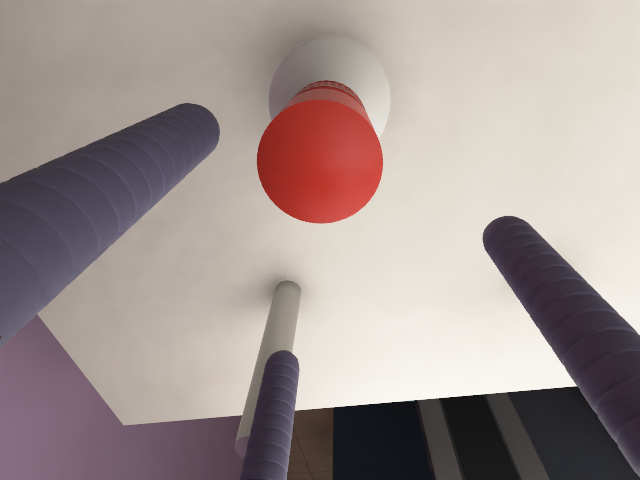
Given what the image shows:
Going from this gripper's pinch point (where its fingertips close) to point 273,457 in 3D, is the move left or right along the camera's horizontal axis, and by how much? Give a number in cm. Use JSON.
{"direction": "left", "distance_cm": 2.0}

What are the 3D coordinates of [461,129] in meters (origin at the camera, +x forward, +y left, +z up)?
(0.235, -0.097, 0.076)

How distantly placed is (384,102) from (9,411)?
81.3 cm

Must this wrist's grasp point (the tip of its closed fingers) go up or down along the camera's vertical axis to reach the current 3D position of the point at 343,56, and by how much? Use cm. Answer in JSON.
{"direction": "up", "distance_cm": 7.1}

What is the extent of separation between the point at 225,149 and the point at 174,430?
107.7 centimetres

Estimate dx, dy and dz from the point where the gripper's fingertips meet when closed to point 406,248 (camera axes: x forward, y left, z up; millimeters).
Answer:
(142, -68, -2)

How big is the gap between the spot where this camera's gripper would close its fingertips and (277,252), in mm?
155

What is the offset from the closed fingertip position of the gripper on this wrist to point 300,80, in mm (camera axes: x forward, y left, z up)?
(-19, 10, 61)

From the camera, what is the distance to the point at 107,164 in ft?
0.203

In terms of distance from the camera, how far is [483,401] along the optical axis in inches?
36.88

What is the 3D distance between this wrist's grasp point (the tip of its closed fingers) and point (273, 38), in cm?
15.3

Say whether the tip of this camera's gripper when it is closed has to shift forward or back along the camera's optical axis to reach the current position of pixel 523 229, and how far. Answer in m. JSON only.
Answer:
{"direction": "back", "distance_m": 0.028}

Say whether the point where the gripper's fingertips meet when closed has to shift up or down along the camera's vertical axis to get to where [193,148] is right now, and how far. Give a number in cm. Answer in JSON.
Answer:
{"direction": "up", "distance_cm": 2.9}

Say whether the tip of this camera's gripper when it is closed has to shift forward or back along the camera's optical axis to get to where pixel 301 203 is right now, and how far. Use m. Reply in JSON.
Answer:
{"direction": "back", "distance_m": 0.069}

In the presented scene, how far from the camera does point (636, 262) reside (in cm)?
28.0

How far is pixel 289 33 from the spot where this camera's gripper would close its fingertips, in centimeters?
15.2

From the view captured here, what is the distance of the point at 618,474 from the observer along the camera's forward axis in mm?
1006

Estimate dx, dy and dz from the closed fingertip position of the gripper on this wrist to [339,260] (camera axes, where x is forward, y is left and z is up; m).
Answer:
(0.151, -0.013, -0.013)

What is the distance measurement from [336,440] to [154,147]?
147.0cm

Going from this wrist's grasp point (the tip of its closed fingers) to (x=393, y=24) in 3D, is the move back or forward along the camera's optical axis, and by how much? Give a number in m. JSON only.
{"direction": "forward", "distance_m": 0.066}
